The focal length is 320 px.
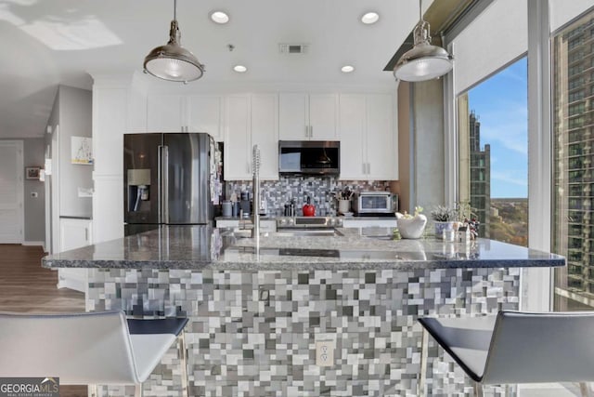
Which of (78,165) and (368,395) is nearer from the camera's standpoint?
(368,395)

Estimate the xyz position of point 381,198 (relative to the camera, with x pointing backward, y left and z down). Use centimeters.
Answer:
(-390, -104, 0)

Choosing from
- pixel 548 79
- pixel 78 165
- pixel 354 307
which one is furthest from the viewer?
pixel 78 165

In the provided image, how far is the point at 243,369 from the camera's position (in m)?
1.50

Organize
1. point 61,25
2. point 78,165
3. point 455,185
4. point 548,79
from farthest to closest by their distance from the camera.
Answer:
point 78,165
point 455,185
point 61,25
point 548,79

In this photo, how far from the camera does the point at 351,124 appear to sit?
13.3ft

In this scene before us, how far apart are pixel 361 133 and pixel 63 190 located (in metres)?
4.01

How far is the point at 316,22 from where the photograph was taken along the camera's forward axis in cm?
273

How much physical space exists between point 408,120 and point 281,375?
313cm

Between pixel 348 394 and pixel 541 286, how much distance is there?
1610 mm

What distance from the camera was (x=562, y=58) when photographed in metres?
2.05

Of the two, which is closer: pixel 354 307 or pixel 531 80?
pixel 354 307

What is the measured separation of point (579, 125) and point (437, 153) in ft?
5.48

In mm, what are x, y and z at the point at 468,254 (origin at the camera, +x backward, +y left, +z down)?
(-1346, -723, 235)

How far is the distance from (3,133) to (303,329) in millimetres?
8943

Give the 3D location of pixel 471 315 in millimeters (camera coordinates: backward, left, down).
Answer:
(-1513, -830, 555)

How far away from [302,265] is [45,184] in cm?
774

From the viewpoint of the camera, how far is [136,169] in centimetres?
348

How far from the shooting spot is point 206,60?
342cm

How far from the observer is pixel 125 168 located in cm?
350

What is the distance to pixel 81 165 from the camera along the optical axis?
438 centimetres

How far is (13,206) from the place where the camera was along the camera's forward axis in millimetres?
7684

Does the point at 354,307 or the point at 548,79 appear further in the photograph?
the point at 548,79
